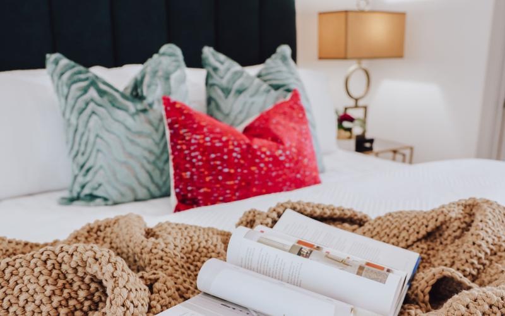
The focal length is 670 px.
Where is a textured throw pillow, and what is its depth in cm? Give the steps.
Pixel: (118, 129)
Endpoints: (106, 203), (163, 45)
Apparent size = √((163 - 106)² + (203 - 45)²) = 168 px
Actual size ≈ 48.9 cm
Distance = focal length × actual size / apparent size = 670 × 48.9 / 168 = 195.0 cm
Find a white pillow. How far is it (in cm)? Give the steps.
Pixel: (321, 108)
Endpoints: (310, 69), (332, 151)
Apparent size = √((332 - 310)² + (151 - 69)²) = 85 px
Actual size ≈ 31.7 cm
Distance = focal length × actual size / apparent size = 670 × 31.7 / 85 = 249.9 cm
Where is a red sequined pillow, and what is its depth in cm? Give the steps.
Pixel: (239, 155)
Endpoints: (171, 160), (312, 148)
Apparent size = √((312 - 171)² + (160 - 148)²) = 142 px
Actual size ≈ 40.4 cm
Distance = focal length × actual size / apparent size = 670 × 40.4 / 142 = 190.6 cm
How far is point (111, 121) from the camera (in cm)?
193.3
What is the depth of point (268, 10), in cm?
273.6
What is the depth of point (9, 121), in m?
1.967
